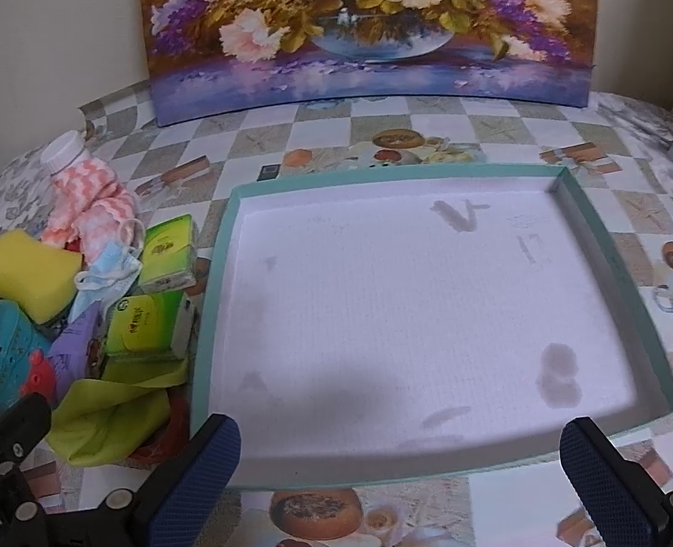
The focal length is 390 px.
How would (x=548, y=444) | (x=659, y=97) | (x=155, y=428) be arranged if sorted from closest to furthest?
(x=548, y=444)
(x=155, y=428)
(x=659, y=97)

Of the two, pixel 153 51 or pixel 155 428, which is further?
pixel 153 51

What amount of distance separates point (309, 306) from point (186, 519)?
0.197 metres

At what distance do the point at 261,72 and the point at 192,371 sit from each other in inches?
14.48

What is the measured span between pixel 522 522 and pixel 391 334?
0.143 m

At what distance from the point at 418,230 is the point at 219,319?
0.163 metres

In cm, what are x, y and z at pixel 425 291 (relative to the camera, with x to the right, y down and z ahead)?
(6.1, 1.2, 26.0)

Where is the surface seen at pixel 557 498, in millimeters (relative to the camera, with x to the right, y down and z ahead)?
(123, 129, 165)

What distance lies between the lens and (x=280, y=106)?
45.6 centimetres

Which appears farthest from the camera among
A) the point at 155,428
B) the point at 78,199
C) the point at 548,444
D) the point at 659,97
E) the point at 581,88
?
the point at 659,97

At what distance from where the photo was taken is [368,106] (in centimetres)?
42.9

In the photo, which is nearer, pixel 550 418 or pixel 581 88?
pixel 550 418

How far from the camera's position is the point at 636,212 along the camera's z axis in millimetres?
291

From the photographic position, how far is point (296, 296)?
270 mm

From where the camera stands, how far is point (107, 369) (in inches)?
9.25

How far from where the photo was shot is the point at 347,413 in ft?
0.707

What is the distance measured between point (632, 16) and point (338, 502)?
0.715m

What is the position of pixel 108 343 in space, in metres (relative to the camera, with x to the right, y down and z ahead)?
(-0.166, 0.045, 0.239)

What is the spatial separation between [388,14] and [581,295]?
375mm

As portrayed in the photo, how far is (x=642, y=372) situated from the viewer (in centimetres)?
19.2

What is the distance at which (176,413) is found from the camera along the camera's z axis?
0.217 m

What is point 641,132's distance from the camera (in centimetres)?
37.7

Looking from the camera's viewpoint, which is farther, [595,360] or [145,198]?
[145,198]
